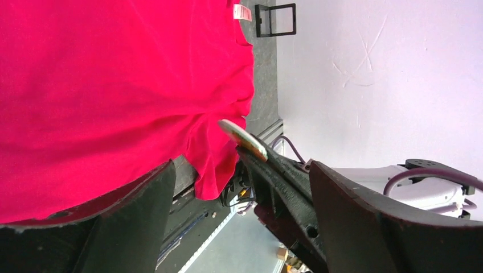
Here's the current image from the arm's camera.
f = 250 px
**Question:** Suppose a robot drags the shirt at (114, 86) a little to the left. Relative to the image, is that away from the centre or toward the centre?
**Answer:** away from the centre

**Question:** Is it true that the part of the shirt at (114, 86) is anywhere but the right half of the image?
**Answer:** yes

